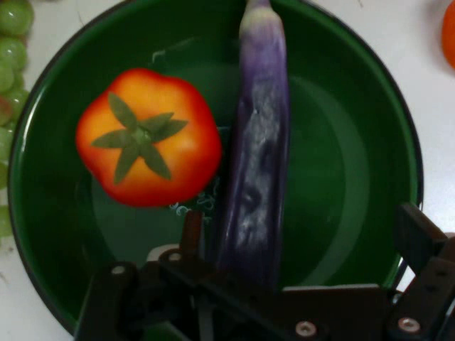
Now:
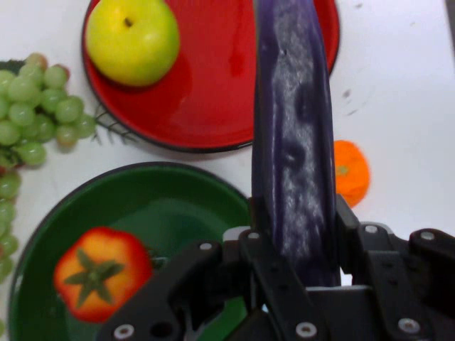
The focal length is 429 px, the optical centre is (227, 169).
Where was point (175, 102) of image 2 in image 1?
out of view
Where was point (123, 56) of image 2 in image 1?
out of view
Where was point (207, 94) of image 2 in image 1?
out of view
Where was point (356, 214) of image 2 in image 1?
out of view
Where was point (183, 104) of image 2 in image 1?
out of view
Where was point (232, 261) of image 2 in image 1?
moved
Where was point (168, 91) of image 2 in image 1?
out of view
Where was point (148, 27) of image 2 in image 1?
out of view
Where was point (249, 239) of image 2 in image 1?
on the gripper
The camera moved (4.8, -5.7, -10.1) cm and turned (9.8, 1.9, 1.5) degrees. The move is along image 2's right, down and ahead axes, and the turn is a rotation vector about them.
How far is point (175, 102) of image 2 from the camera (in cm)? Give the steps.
In image 1: out of view, so can't triangulate
Depth by eye ≈ 40.6 cm
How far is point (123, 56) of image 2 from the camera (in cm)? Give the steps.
In image 1: out of view, so can't triangulate
Depth by eye ≈ 36.4 cm
